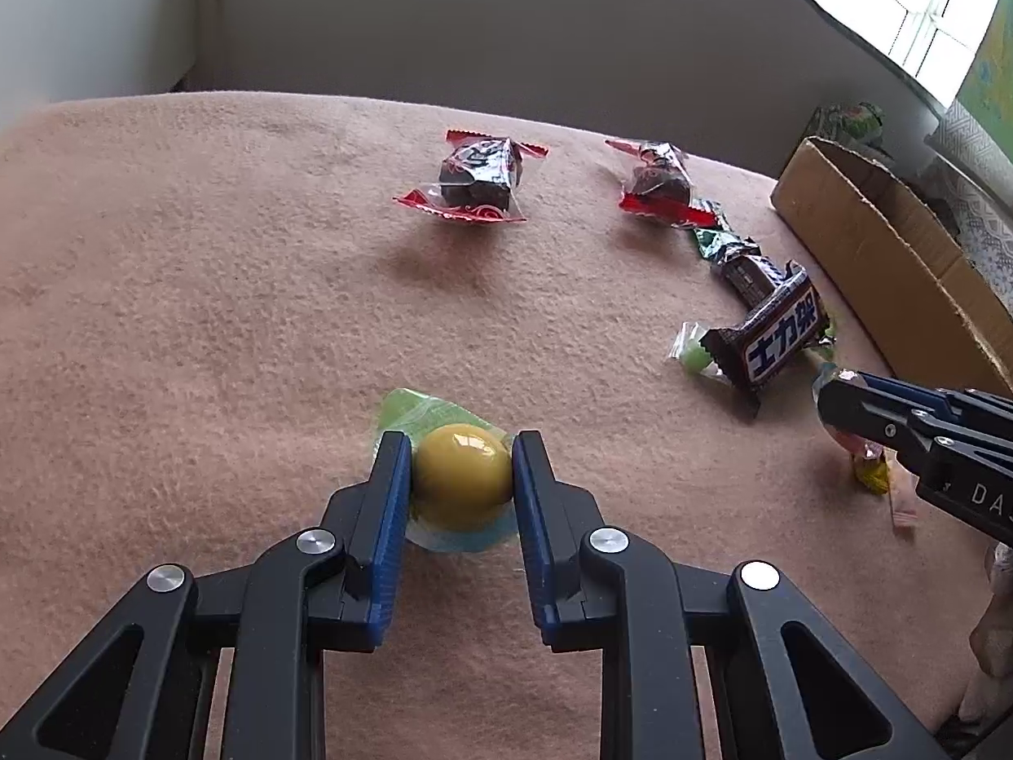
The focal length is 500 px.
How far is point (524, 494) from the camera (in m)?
0.098
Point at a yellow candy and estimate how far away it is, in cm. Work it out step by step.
Location: (460, 461)
Opposite edges: (462, 423), (462, 531)
Apparent size = 531 - 423 = 108 px
Actual size ~ 2.6 cm
Distance from the camera = focal length * actual size / apparent size = 500 * 2.6 / 108 = 12.0 cm
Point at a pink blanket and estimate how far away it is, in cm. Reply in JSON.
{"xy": [138, 346], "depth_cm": 15.1}
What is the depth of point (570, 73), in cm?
70.9
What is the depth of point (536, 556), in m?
0.080
